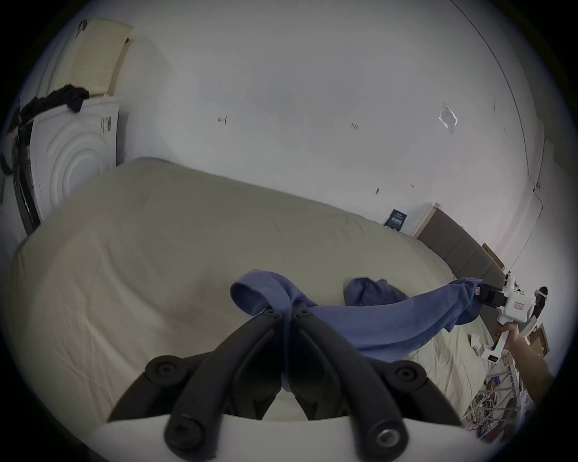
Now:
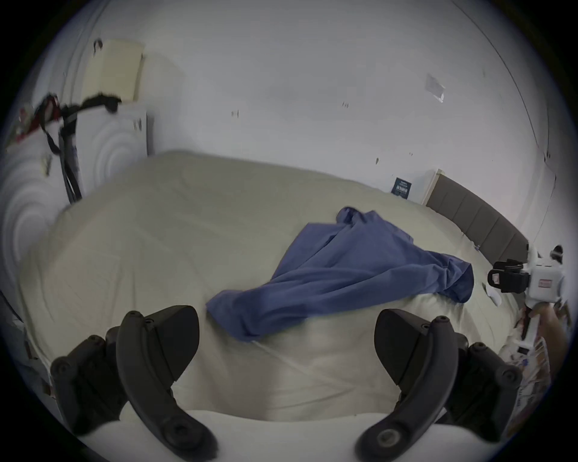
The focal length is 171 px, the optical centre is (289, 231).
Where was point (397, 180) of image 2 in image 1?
[394, 211]
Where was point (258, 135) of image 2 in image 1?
[247, 150]
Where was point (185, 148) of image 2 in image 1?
[160, 156]
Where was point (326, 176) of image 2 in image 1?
[322, 209]
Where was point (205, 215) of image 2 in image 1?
[176, 311]
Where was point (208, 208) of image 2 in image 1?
[178, 293]
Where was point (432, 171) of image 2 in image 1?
[429, 205]
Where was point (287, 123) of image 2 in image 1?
[283, 140]
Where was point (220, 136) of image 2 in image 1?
[201, 146]
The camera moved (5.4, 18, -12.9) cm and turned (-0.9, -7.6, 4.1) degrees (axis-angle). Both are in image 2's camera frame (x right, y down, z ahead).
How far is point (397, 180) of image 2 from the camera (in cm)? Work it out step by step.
Match in image 1: (394, 211)
Lens distortion: too large to triangulate
Depth by eye ≈ 110.5 cm
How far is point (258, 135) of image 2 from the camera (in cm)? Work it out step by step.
Match in image 1: (247, 150)
Lens distortion: too large to triangulate
Depth by eye ≈ 92.7 cm
